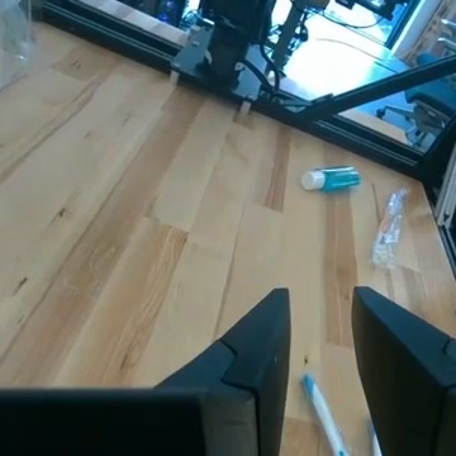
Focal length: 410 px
If the picture loses rows of pixels from its bottom, does the white cap @ [314, 176] outlast the small white-capped blue tube @ [312, 388]? Yes
If a level laser beam moves upward across the image from its bottom, which of the small white-capped blue tube @ [312, 388] or the white cap @ [314, 176] does it cross first? The small white-capped blue tube
If a cord tied at the lens exactly reached the white cap @ [314, 176], would it be too short for the small white-capped blue tube @ [312, 388]? No
